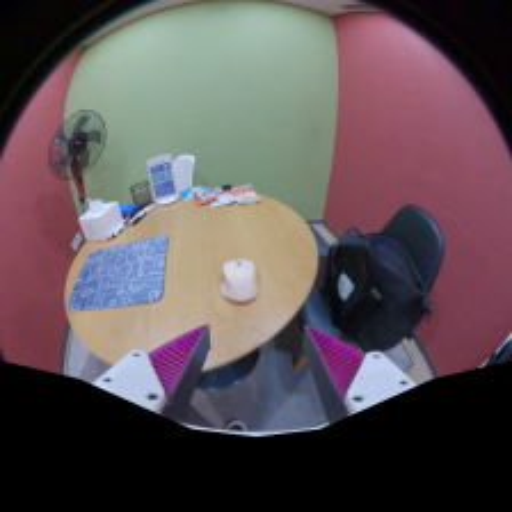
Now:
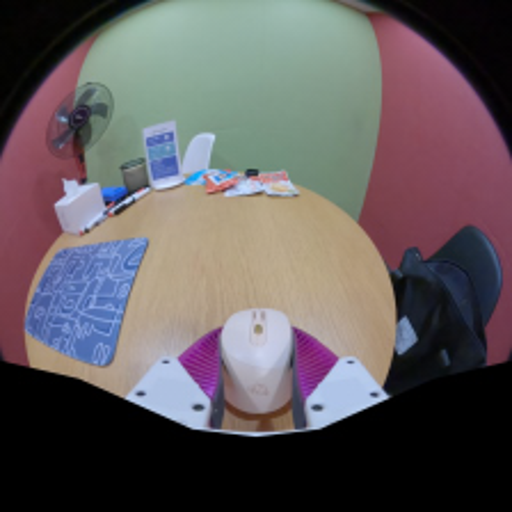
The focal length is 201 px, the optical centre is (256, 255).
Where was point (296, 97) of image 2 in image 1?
[259, 114]
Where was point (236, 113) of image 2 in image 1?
[210, 133]
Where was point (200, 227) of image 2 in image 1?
[199, 227]
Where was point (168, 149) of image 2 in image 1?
[166, 175]
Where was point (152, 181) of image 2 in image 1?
[155, 199]
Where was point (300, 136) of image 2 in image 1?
[265, 147]
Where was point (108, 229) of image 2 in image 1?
[132, 233]
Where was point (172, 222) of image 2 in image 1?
[180, 226]
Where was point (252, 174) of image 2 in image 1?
[227, 189]
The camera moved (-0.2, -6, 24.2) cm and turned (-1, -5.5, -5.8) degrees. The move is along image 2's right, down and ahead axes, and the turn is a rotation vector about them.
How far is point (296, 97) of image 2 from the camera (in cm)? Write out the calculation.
In image 1: (259, 114)
Lens distortion: too large to triangulate
Depth by eye ≈ 96.0 cm
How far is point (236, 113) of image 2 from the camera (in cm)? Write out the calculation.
In image 1: (210, 133)
Lens distortion: too large to triangulate
Depth by eye ≈ 101.2 cm
